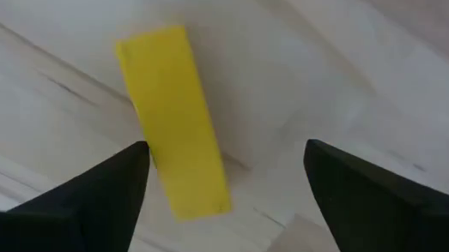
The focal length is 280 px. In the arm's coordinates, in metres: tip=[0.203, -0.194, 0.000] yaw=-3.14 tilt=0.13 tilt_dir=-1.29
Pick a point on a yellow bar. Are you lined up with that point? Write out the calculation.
Yellow bar: at (172, 121)
Spot straight below the gripper: (227, 140)
Error right in the image ≈ -0.021 m
Error up in the image ≈ 0.014 m
Image right, in the arm's axes = (cos(yaw), sin(yaw)) = (cos(-3.14), sin(-3.14)) = (-1.000, -0.002)
Image up, in the arm's axes = (-sin(yaw), cos(yaw)) = (0.002, -1.000)
Move = error right * image right + error up * image up = -0.021 * (-1.000, -0.002) + 0.014 * (0.002, -1.000) = (0.021, -0.014) m
Target = tip + move = (0.203, -0.194) + (0.021, -0.014) = (0.224, -0.208) m
Distance to move = sqrt(0.021^2 + (-0.014)^2) = 0.025 m
Lined up (within 0.02 m)? 0.025 >= 0.02, so no
